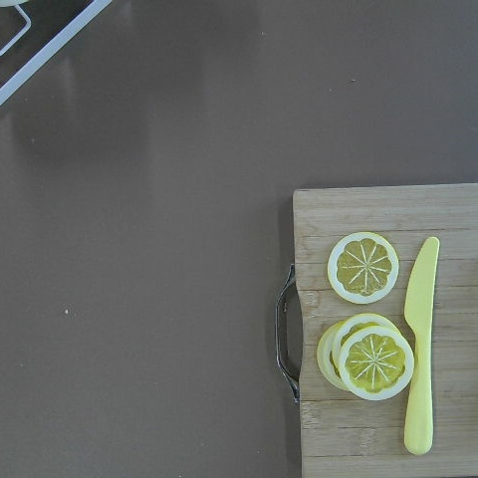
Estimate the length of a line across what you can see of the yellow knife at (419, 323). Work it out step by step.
Actual size: about 16.7 cm
Opposite edges: (415, 454), (422, 244)
Apparent size = sqrt((422 - 415)^2 + (454 - 244)^2) = 210 px
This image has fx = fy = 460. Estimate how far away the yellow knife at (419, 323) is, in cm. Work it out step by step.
Depth = focal length * actual size / apparent size = 460 * 16.7 / 210 = 36.6 cm
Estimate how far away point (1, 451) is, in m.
0.389
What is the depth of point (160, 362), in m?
0.393
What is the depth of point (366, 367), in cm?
36.2
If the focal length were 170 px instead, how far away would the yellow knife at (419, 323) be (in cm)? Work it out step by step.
Depth = focal length * actual size / apparent size = 170 * 16.7 / 210 = 13.5 cm
